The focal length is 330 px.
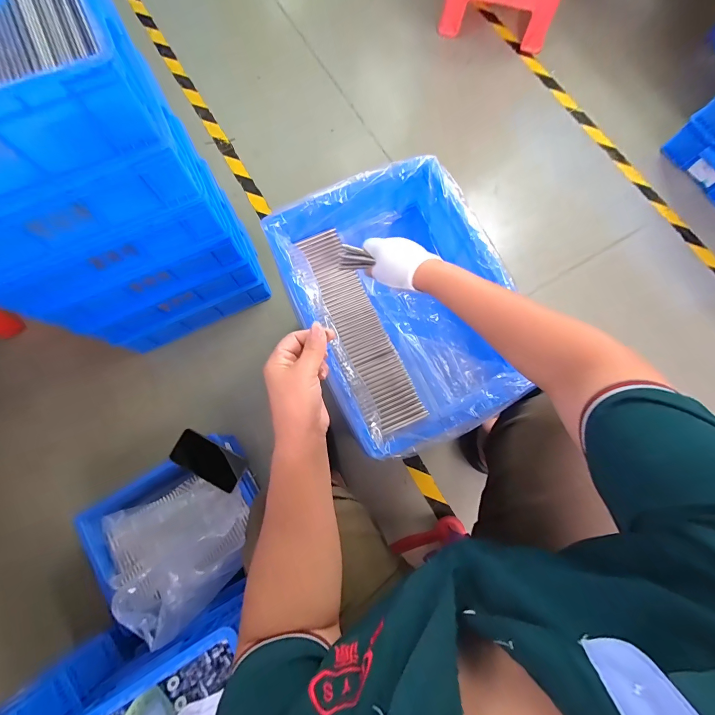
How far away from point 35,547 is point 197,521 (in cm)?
63.9

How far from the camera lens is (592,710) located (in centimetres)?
14.2

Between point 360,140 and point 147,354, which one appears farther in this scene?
point 360,140

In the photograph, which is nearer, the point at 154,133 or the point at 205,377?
the point at 154,133

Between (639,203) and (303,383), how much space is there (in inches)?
46.97

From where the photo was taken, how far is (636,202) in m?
0.969

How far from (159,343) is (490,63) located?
1375 mm

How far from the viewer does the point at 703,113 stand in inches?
34.36

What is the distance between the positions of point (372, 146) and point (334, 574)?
1.114 metres

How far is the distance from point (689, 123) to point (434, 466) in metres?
1.179

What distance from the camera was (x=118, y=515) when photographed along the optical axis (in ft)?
2.331

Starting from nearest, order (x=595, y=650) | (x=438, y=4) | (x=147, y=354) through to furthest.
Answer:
(x=595, y=650) → (x=147, y=354) → (x=438, y=4)

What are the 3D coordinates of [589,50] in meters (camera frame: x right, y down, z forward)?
(0.817, -1.081, 1.152)

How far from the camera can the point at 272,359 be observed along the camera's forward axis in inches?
13.43

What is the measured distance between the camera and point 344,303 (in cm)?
56.3

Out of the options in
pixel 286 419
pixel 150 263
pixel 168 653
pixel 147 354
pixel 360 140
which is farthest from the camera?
pixel 360 140

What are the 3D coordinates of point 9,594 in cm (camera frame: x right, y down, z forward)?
(-88.3, 60.1, 83.0)

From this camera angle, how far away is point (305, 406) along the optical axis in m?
0.317

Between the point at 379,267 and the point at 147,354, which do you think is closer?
the point at 379,267

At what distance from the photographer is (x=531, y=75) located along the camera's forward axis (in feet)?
3.439

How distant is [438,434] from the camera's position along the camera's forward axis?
0.449 metres

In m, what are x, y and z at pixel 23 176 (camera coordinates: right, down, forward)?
(-0.405, -0.220, 0.396)

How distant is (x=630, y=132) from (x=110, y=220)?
1.468m
